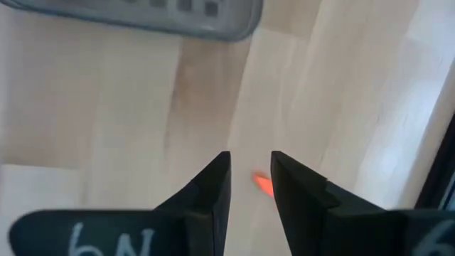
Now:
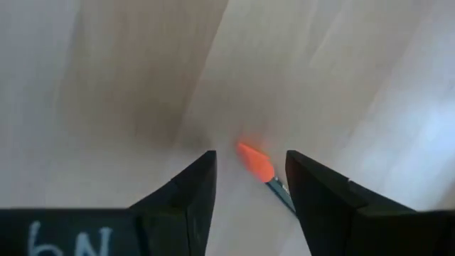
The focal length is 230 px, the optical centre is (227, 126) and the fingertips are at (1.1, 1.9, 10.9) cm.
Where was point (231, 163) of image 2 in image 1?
[250, 187]
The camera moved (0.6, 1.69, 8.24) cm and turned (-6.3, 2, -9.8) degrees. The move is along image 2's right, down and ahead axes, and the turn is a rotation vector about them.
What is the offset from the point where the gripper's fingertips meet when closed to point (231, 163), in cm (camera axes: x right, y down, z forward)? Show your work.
Same point in image 1: (250, 187)
Lens distortion: small
Corrected for the turn = (250, 187) rotated by (6.3, -2, 9.8) degrees = (233, 163)
Shift in x = 233 - 231 = 2 px, too small to triangulate
Depth ~ 12.0 cm
Right of the camera = (x - centre x) * depth / focal length = (231 - 227) * 12.0 / 230 = 0.2 cm
Down from the camera = (y - centre y) * depth / focal length = (163 - 126) * 12.0 / 230 = 1.9 cm
From the fingertips = (right, down, depth) - fingertips = (0.2, 1.9, 12.0) - (1.1, 1.9, 10.9) = (-0.9, 0.0, 1.1) cm
Between the fingers? maybe
